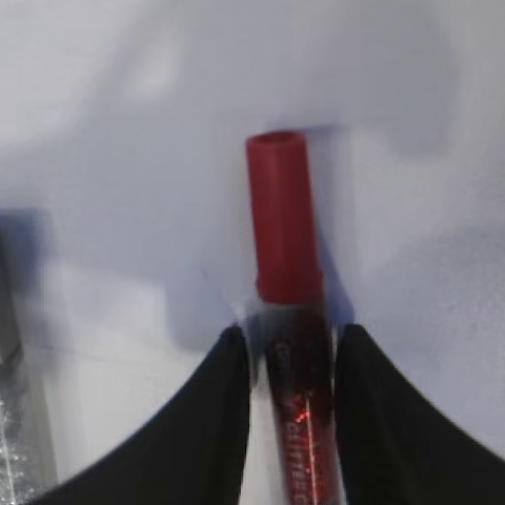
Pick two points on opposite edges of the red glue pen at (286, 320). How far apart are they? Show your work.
Actual size ≈ 1.4 cm
Endpoints: (260, 324), (324, 315)
Apparent size = √((324 − 260)² + (324 − 315)²) = 65 px
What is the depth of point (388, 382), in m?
0.091
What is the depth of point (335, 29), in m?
0.094
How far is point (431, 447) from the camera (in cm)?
7.2
